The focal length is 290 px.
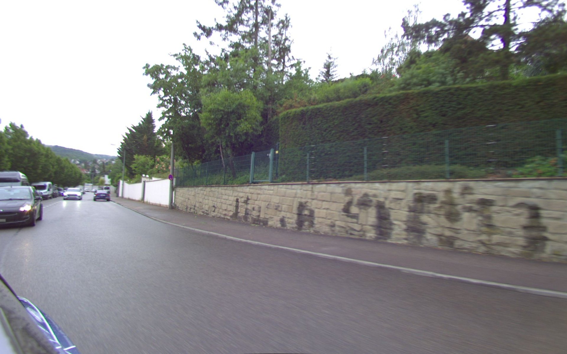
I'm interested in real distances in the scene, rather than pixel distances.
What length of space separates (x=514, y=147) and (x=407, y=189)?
2664 mm

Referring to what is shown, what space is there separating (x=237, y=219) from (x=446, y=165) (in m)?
8.48

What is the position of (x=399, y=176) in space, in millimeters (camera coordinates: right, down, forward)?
(3493, 17, 8585)

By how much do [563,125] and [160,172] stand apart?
133 ft

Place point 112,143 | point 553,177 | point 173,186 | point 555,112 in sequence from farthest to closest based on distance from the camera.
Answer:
1. point 112,143
2. point 173,186
3. point 555,112
4. point 553,177

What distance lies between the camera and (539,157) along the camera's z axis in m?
6.84

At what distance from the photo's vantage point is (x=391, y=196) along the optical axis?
835cm

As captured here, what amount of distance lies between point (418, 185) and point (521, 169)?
2.36 metres

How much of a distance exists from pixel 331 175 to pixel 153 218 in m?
9.81

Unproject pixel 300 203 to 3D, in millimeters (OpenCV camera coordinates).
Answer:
(766, 951, 10444)

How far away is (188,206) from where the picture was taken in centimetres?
1866

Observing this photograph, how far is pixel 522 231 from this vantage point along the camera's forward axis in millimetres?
6599

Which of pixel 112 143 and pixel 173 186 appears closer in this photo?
pixel 173 186

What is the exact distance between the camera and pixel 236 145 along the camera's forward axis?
14439 millimetres

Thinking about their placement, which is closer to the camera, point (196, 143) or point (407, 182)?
point (407, 182)

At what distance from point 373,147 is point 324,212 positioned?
256cm

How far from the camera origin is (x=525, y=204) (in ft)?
21.7

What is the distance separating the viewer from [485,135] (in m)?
7.61

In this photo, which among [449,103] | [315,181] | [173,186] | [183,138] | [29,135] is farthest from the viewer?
[29,135]

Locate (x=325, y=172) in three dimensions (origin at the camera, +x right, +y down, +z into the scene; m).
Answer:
(1.65, -0.12, 10.48)

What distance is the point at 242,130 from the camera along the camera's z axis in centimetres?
1322

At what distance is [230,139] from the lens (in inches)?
557

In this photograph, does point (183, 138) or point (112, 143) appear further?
point (112, 143)
